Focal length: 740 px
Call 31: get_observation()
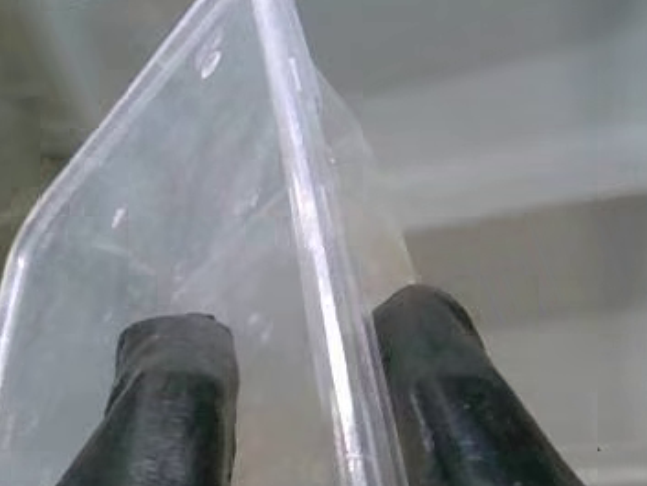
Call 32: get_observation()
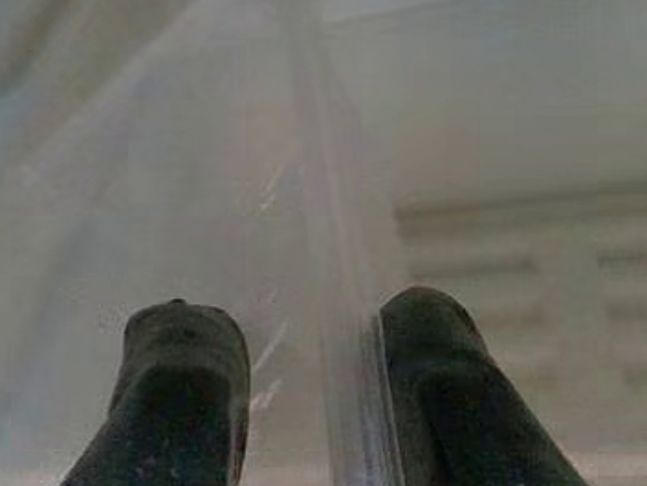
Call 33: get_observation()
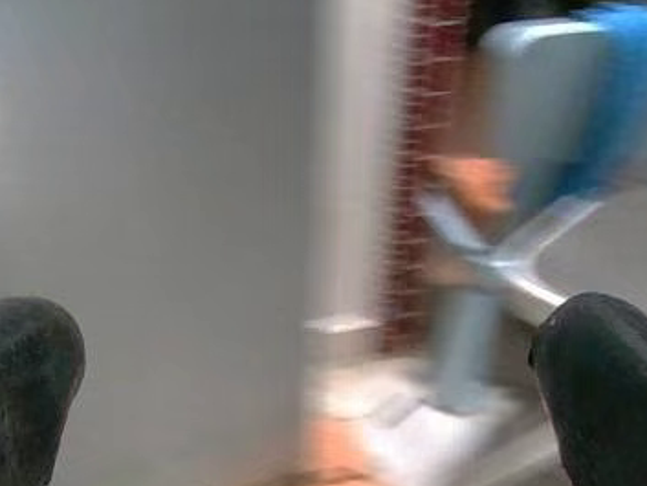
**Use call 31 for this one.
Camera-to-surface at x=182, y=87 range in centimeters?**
Approximately 16.4 centimeters.

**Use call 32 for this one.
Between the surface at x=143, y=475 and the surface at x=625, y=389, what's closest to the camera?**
Closer: the surface at x=143, y=475

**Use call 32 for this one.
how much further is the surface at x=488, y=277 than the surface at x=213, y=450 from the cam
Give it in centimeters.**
The gap is 32.0 centimeters.

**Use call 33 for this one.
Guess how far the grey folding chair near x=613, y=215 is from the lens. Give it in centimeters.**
I'd estimate 98.2 centimeters.

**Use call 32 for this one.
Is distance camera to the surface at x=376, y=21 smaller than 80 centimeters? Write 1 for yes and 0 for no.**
1

